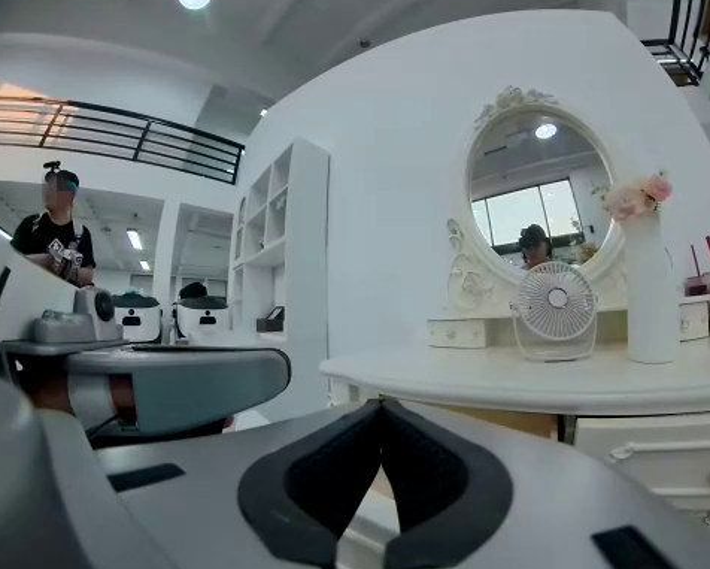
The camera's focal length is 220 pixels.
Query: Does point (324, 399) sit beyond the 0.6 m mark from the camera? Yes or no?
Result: yes
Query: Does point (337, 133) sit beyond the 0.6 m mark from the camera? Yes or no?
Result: yes
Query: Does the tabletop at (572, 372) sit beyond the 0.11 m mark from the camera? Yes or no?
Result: yes
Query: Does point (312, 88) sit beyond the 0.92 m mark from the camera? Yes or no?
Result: yes
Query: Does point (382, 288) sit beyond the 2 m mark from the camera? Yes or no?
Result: no
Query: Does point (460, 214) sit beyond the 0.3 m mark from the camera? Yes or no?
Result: yes
